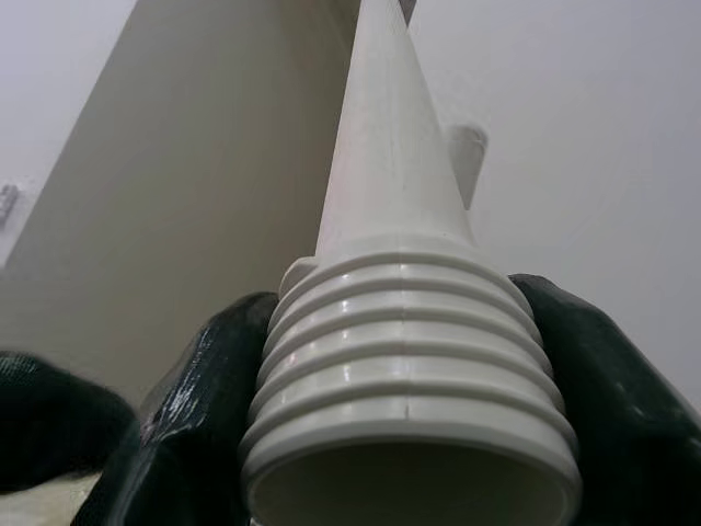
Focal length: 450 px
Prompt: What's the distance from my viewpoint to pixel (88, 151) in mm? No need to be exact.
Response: 792 mm, roughly.

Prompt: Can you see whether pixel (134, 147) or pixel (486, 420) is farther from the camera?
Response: It would be pixel (134, 147).

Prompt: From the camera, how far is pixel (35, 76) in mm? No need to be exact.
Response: It's about 811 mm away.

